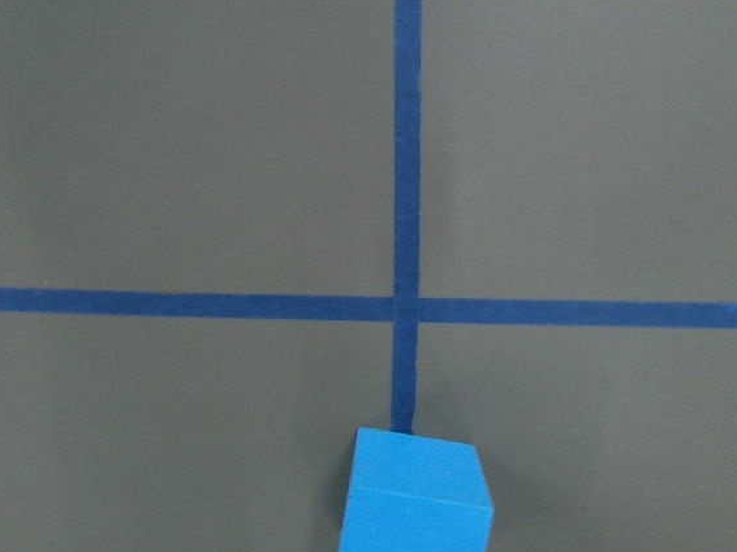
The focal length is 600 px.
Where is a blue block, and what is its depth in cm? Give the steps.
Pixel: (419, 509)
Endpoints: (348, 497), (491, 520)
Apparent size = √((491 - 348)² + (520 - 497)²) = 145 px
Physical size ≈ 4.6 cm
Depth = focal length · physical size / apparent size = 600 · 4.6 / 145 = 19.0 cm
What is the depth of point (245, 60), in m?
0.23
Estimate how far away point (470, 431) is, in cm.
24.3
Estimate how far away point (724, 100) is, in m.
0.22
